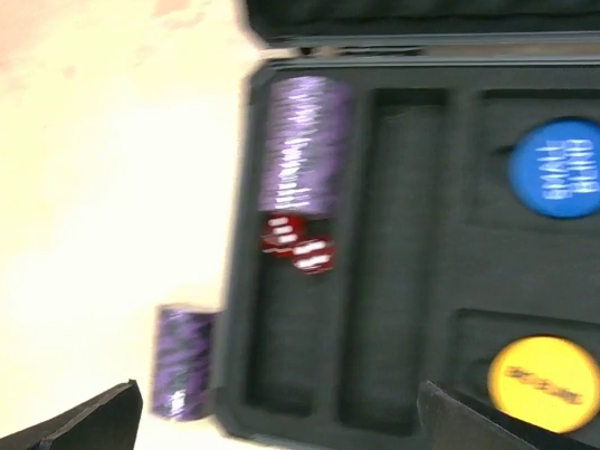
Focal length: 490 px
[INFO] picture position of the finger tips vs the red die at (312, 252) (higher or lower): lower
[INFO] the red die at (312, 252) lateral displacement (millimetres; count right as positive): 17
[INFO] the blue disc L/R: right
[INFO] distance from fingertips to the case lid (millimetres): 205
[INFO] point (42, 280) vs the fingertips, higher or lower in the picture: higher
